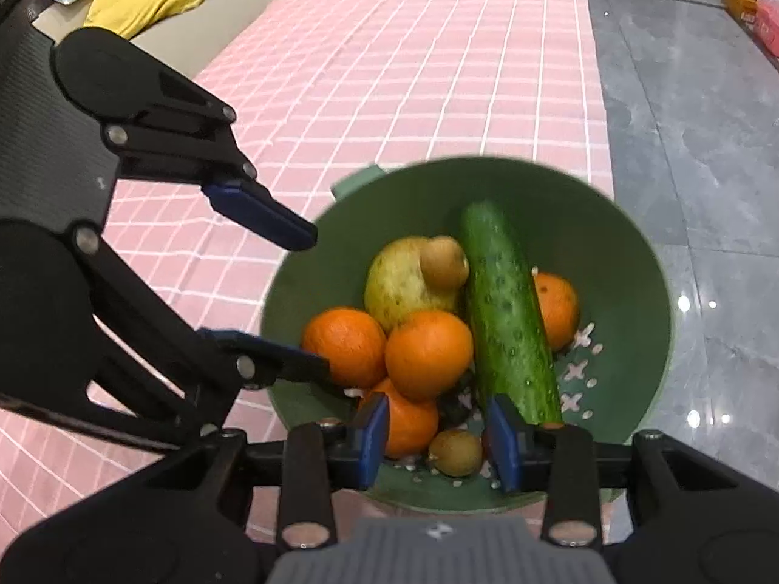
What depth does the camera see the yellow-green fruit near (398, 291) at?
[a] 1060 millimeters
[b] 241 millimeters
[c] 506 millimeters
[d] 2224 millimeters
[b]
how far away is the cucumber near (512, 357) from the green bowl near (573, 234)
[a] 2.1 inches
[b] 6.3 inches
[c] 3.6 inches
[c]
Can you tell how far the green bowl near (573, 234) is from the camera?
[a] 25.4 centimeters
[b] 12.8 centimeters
[a]
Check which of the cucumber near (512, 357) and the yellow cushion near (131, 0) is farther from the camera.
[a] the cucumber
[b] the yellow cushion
[b]
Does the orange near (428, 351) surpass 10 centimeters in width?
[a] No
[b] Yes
[a]
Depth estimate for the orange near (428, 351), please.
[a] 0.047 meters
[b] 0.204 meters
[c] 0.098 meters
[b]
